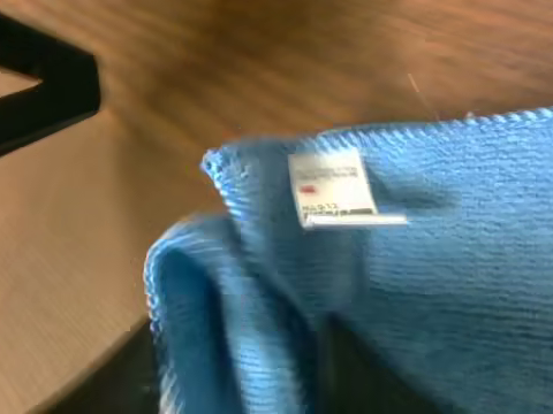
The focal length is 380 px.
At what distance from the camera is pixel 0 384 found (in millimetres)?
206

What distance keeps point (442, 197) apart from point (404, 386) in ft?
0.280

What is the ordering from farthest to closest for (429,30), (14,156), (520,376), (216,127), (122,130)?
(14,156) > (122,130) > (216,127) > (429,30) > (520,376)

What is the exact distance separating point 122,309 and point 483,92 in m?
0.186

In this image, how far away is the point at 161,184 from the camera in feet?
0.618

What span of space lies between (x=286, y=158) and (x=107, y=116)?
0.129 meters

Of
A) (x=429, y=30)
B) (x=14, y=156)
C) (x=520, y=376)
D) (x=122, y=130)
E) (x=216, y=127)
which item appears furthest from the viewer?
(x=14, y=156)

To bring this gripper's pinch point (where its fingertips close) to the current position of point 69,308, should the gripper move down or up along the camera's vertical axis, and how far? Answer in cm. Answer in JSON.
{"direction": "down", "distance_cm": 2.3}

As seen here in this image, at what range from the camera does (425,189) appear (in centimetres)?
13.4

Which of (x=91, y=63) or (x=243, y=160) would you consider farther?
(x=243, y=160)

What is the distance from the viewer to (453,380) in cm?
12.8

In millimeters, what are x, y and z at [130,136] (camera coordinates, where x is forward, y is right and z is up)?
(200, -81, 40)

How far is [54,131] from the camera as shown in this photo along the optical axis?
0.094 m

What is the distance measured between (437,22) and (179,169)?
0.130 m

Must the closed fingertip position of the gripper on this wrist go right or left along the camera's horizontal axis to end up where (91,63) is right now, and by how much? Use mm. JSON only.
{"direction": "left", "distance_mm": 40}

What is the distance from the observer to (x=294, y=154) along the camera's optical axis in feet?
0.456

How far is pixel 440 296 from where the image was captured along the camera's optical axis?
0.130m

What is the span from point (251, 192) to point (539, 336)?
0.099m

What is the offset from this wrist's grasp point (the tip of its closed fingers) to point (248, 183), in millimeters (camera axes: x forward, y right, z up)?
(35, 0, 43)

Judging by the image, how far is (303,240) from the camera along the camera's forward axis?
0.130 metres

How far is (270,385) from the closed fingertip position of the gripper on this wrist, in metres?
0.029

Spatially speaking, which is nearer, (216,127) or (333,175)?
(333,175)

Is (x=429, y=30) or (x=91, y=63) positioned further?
(x=429, y=30)

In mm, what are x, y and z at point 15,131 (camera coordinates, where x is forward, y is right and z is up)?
(84, -64, 18)

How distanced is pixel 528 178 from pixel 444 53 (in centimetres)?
6.0

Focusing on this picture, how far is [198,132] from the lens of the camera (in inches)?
7.29

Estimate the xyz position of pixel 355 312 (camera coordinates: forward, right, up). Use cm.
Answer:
(13.3, 2.7, -3.7)
